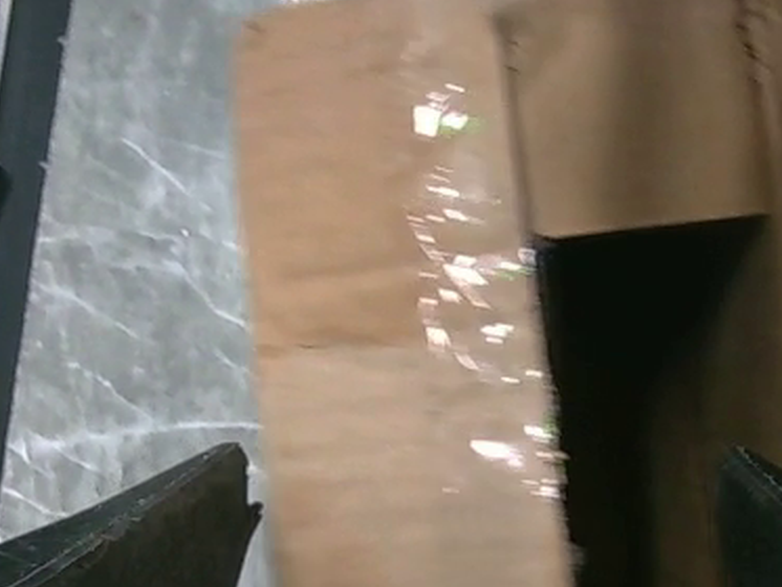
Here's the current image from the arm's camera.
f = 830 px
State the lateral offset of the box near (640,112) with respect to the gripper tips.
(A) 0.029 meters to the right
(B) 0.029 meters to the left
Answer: A
